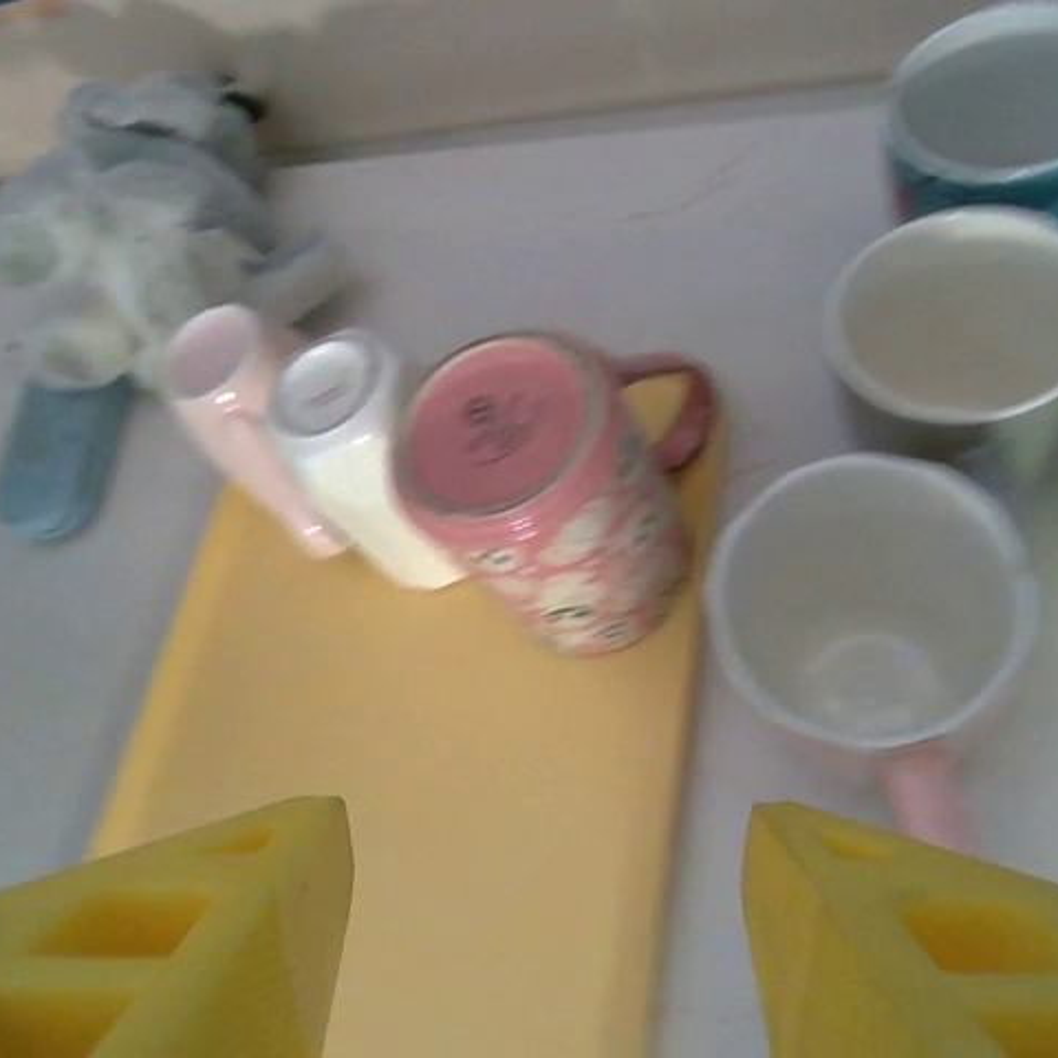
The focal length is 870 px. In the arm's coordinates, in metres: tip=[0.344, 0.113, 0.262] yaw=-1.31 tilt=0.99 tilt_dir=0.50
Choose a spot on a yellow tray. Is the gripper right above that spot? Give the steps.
Yellow tray: pixel (503, 770)
Where the gripper would land: (777, 938)
Gap right in the picture ≈ -0.104 m
Gap up in the picture ≈ 0.064 m
Picture right, in the arm's axes = (cos(yaw), sin(yaw)) = (cos(-1.31), sin(-1.31)) = (0.258, -0.966)
Picture up, in the arm's axes = (-sin(yaw), cos(yaw)) = (0.966, 0.258)
Move = gap right · picture right + gap up · picture up = -0.104 · (0.258, -0.966) + 0.064 · (0.966, 0.258) = (0.035, 0.117) m
Target = tip + move = (0.344, 0.113) + (0.035, 0.117) = (0.379, 0.230) m
Distance to move = √(0.035² + 0.117²) = 0.122 m
Lined up (within 0.02 m)? 0.122 ≥ 0.02, so no
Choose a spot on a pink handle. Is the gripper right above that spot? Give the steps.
Pink handle: pixel (920, 781)
Where the gripper would land: (777, 938)
Gap right in the picture ≈ 0.048 m
Gap up in the picture ≈ 0.032 m
Picture right, in the arm's axes = (cos(yaw), sin(yaw)) = (cos(-1.31), sin(-1.31)) = (0.258, -0.966)
Picture up, in the arm's axes = (-sin(yaw), cos(yaw)) = (0.966, 0.258)
Move = gap right · picture right + gap up · picture up = 0.048 · (0.258, -0.966) + 0.032 · (0.966, 0.258) = (0.043, -0.038) m
Target = tip + move = (0.344, 0.113) + (0.043, -0.038) = (0.387, 0.075) m
Distance to move = √(0.043² + (-0.038)²) = 0.057 m
Lined up (within 0.02 m)? 0.057 ≥ 0.02, so no
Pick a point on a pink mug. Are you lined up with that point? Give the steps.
Pink mug: pixel (228, 353)
Where the gripper would land: (777, 938)
Gap right in the picture ≈ -0.199 m
Gap up in the picture ≈ 0.228 m
Picture right, in the arm's axes = (cos(yaw), sin(yaw)) = (cos(-1.31), sin(-1.31)) = (0.258, -0.966)
Picture up, in the arm's axes = (-sin(yaw), cos(yaw)) = (0.966, 0.258)
Move = gap right · picture right + gap up · picture up = -0.199 · (0.258, -0.966) + 0.228 · (0.966, 0.258) = (0.169, 0.251) m
Target = tip + move = (0.344, 0.113) + (0.169, 0.251) = (0.513, 0.364) m
Distance to move = √(0.169² + 0.251²) = 0.303 m
Lined up (within 0.02 m)? 0.303 ≥ 0.02, so no
